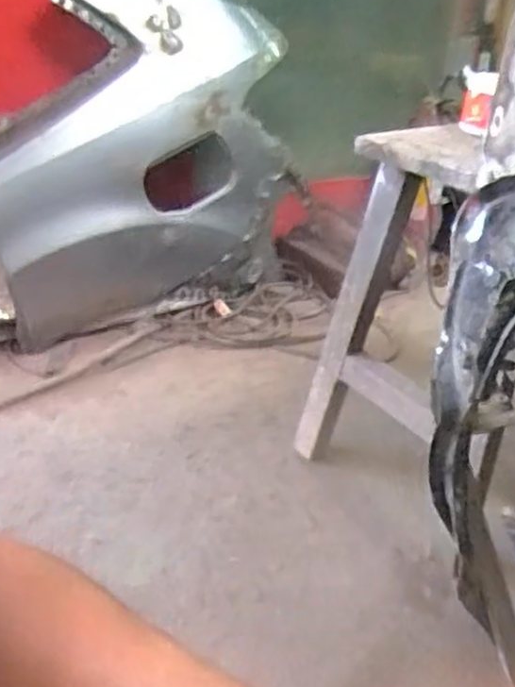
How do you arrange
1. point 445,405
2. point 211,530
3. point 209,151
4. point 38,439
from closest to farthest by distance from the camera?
point 445,405 → point 211,530 → point 38,439 → point 209,151

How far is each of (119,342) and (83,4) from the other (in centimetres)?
73.9

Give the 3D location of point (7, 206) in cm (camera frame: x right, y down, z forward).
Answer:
(-55.4, -30.4, 157.6)

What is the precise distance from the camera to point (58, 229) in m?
1.616

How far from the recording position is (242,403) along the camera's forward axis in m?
1.495

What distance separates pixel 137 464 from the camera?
1295mm

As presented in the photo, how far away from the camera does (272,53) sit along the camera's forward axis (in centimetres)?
178.4

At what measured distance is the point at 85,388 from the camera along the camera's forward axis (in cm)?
143.1

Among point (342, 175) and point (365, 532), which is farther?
point (342, 175)

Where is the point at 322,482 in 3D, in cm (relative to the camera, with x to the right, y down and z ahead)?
(11.3, 24.5, 131.2)

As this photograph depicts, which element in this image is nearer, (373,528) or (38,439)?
(373,528)

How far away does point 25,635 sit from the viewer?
31.0 centimetres

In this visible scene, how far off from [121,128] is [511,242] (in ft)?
4.521

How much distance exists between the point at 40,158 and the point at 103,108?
184 mm

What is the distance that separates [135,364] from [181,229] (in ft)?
1.057

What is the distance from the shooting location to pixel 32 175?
1581 mm

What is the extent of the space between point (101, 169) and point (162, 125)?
16.8cm

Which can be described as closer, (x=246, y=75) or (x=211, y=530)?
(x=211, y=530)

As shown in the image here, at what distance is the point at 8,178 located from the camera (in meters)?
1.557

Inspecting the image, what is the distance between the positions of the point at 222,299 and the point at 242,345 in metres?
0.131

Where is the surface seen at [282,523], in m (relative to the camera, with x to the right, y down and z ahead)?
(0.040, 0.294, 1.216)

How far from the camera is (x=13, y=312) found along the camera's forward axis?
4.990 feet

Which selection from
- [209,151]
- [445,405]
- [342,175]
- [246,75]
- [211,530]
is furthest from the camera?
[342,175]
